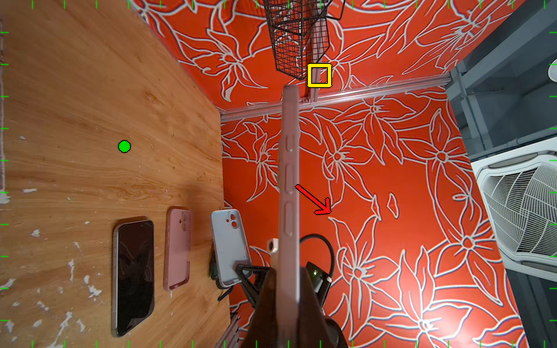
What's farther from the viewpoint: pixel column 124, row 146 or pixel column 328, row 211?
Pixel column 328, row 211 is further.
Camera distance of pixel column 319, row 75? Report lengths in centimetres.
Close to 67.5 cm.
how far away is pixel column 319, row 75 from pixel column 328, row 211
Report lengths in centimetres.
About 46.1 cm apart.
